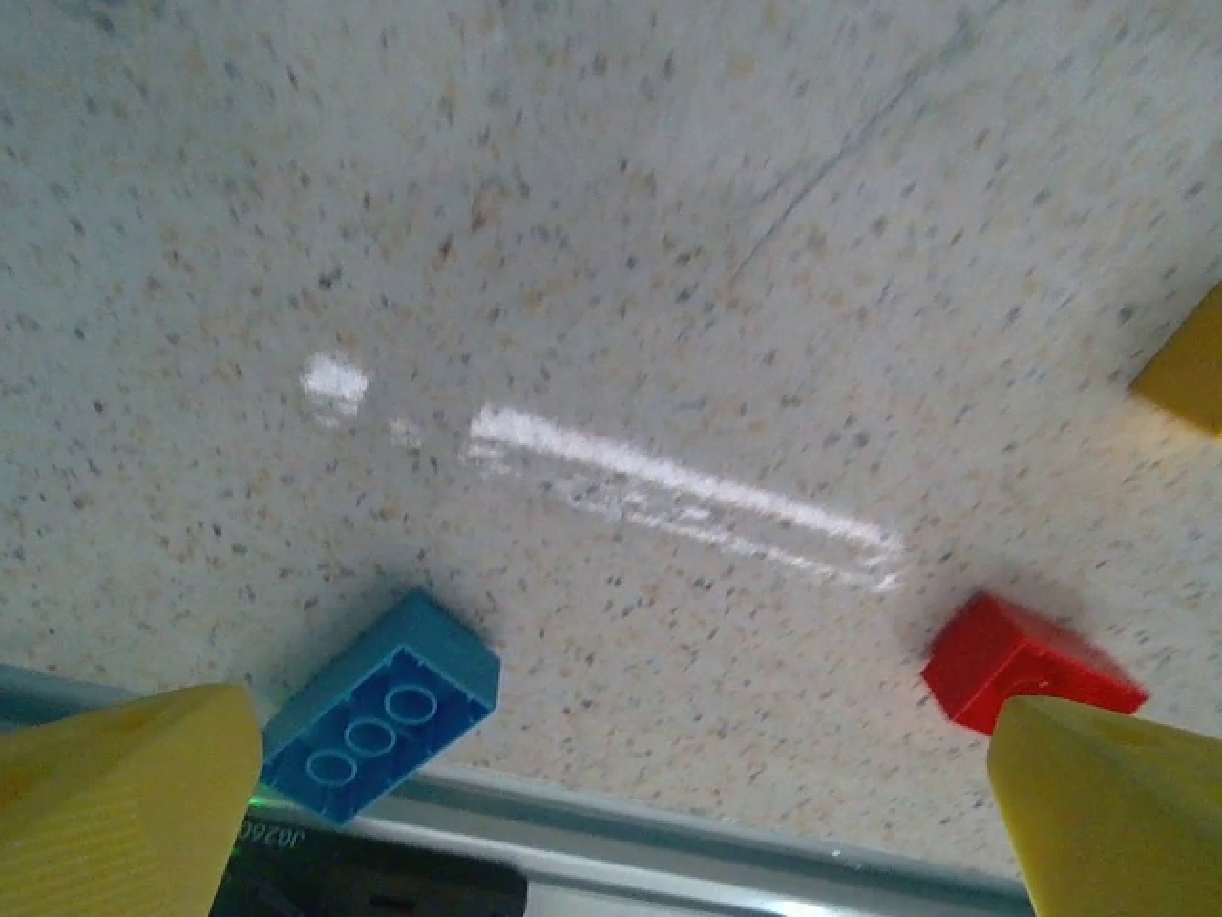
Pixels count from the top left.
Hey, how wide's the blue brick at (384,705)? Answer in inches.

1.5

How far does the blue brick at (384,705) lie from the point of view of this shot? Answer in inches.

7.4

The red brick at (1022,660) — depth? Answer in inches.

7.7

